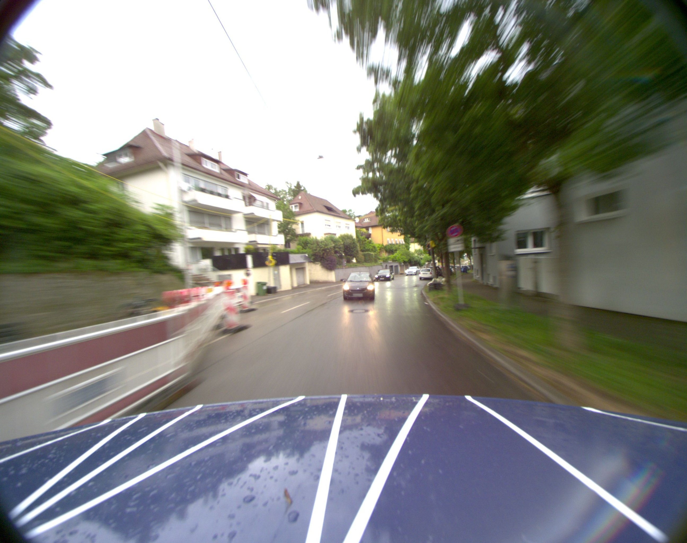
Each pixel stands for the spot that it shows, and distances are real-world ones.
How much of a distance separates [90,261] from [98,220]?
180 cm

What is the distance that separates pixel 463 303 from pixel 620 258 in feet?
14.4

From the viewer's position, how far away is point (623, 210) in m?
5.77

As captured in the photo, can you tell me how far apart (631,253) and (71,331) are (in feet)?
52.5

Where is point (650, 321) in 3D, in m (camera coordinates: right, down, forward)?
(6.90, 1.08, 5.46)

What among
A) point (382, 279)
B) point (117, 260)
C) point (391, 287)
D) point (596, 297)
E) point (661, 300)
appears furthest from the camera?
point (382, 279)

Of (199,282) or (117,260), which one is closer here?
(117,260)

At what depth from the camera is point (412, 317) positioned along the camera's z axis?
836cm

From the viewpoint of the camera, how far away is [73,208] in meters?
8.64

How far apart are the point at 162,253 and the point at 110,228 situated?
214cm

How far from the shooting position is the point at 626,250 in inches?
230

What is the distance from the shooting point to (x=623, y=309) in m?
5.99

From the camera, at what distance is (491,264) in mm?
15121

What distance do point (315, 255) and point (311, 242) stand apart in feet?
9.46

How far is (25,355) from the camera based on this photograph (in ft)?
19.4

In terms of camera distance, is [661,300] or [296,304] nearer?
[661,300]

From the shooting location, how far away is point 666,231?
16.5 feet

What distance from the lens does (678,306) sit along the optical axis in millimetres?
4927

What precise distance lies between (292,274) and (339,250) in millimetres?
9645

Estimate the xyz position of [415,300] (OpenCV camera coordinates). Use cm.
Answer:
(373, 139, 1279)

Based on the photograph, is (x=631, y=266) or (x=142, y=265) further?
(x=142, y=265)

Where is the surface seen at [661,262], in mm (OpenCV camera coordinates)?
(6770, -244, 5161)

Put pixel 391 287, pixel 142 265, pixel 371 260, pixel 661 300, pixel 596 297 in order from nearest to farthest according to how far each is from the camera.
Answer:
pixel 661 300 → pixel 596 297 → pixel 142 265 → pixel 391 287 → pixel 371 260
